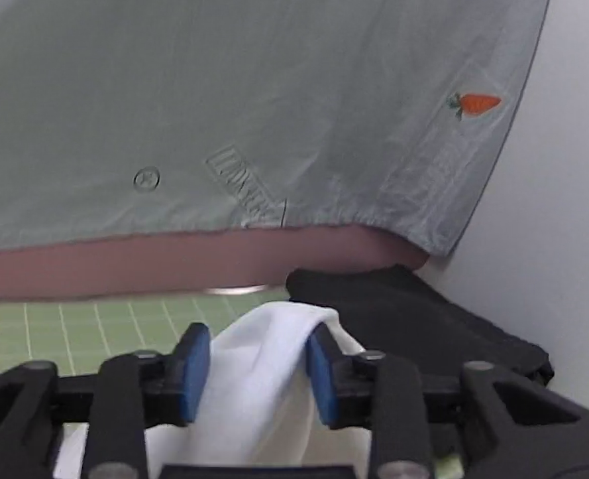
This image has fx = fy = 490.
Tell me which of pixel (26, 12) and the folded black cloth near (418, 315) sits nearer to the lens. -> pixel (26, 12)
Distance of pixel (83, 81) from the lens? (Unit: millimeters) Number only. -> 415
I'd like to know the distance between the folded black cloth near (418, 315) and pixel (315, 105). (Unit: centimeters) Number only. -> 27
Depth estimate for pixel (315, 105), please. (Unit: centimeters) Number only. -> 56
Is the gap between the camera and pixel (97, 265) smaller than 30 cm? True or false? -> False.
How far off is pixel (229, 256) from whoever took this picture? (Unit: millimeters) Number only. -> 594
